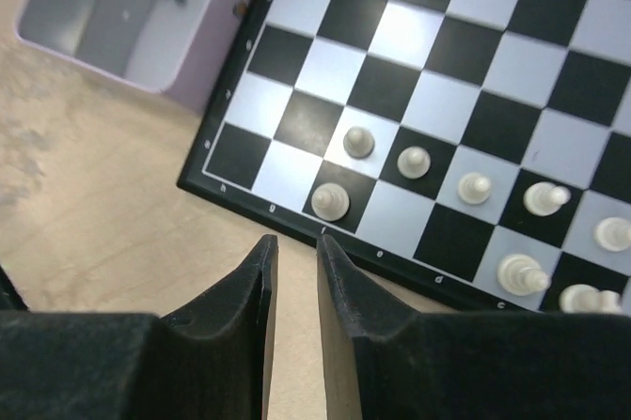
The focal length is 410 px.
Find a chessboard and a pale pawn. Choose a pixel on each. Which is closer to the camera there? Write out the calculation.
Chessboard: at (505, 74), depth ≈ 20.7 cm
Pale pawn: at (618, 234), depth ≈ 18.6 cm
Comparison: 18.6 < 20.7
Answer: pale pawn
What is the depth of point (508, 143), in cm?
20.4
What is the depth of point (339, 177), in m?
0.221
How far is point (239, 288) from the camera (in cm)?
9.3
